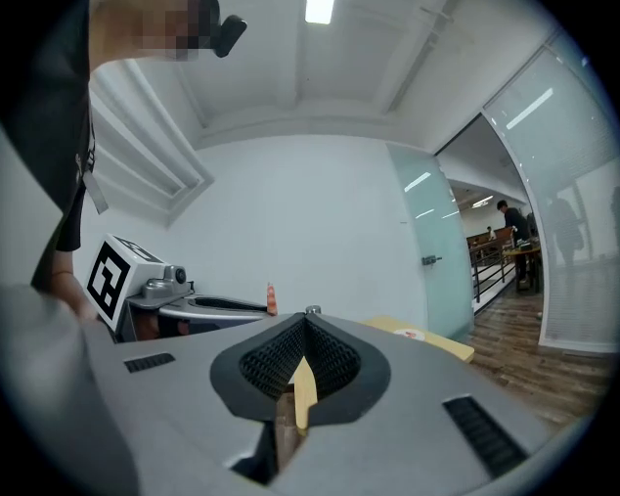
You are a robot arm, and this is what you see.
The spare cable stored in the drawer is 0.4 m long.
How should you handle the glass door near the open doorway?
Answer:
Keep your arm clear of it and move slowly nearby, since glass can crack if it's knocked.
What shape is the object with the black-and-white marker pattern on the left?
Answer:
It is shaped like a cube.
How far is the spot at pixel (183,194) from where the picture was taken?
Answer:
about 1118 millimetres
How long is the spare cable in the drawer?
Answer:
0.4 m
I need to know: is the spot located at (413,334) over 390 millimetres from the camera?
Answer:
yes
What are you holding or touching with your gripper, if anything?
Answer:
A knife-like object with a pale yellow, pointed end and a brown part is between your gripper's jaws.
